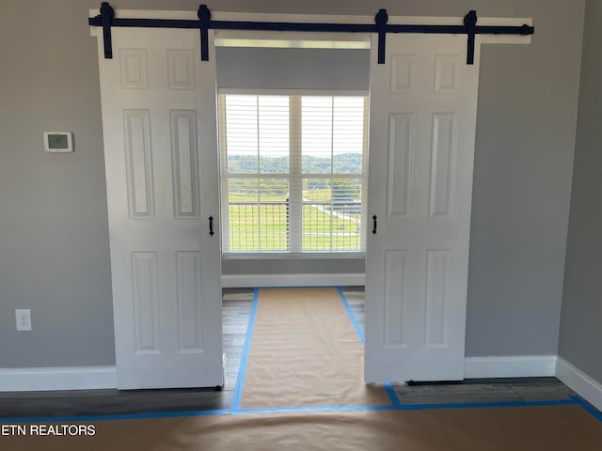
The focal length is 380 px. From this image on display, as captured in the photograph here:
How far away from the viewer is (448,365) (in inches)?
98.6

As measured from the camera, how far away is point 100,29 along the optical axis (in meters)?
2.14

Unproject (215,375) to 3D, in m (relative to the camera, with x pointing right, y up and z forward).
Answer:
(-0.54, -0.95, 2.42)

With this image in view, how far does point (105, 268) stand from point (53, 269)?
319 mm

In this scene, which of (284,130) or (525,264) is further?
(284,130)

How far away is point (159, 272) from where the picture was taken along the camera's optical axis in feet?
7.67

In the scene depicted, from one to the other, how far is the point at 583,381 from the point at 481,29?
2228 millimetres

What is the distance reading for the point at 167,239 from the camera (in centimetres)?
231

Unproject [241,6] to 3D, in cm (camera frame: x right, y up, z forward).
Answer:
(-34, 126, 219)

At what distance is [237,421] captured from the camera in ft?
6.88

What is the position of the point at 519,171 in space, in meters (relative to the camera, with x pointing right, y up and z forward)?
(1.39, 0.34, 2.43)

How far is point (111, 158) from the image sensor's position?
223 cm

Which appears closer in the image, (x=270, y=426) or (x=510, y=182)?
(x=270, y=426)

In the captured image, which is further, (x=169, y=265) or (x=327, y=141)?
(x=327, y=141)

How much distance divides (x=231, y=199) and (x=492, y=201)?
299 centimetres

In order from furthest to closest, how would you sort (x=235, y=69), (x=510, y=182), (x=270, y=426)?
(x=235, y=69) → (x=510, y=182) → (x=270, y=426)

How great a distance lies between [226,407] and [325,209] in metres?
2.87

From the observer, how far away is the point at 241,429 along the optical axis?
2.03 metres

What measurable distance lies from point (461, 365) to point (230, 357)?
5.32ft

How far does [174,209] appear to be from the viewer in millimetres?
2299

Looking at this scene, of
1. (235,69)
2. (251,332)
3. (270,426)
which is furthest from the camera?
(235,69)

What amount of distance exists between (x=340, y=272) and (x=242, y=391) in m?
2.47

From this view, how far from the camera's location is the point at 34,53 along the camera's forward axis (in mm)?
2176
